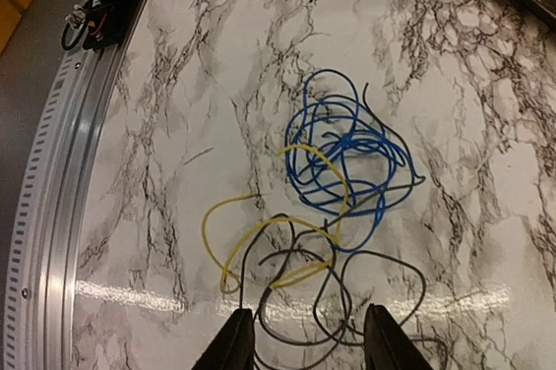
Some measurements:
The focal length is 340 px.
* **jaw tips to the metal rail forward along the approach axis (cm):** 14.7
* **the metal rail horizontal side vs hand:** left
